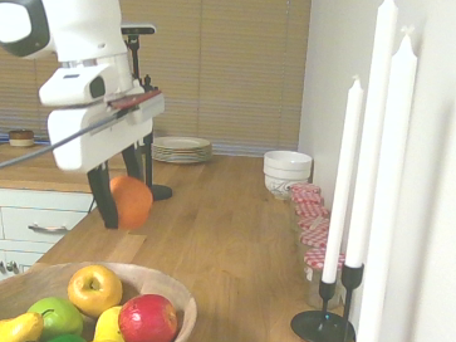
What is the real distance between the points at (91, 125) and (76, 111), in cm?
3.9
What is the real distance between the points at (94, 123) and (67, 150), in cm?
5.4
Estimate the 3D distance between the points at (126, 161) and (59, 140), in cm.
14.9
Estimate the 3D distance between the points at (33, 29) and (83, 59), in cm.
7.0
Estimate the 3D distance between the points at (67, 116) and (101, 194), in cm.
12.6
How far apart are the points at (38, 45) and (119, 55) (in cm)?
10.3
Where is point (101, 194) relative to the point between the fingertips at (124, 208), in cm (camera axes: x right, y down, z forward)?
-2.1, -1.8, -5.6
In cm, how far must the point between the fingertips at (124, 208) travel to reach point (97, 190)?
6.8
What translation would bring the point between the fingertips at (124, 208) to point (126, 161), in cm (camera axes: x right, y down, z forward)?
0.1, -6.9, 0.6
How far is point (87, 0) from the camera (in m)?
0.579
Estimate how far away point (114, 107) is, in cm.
66.4
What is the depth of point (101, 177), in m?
0.652
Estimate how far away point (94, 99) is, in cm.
60.1
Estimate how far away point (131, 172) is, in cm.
73.6
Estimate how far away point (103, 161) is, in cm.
65.0
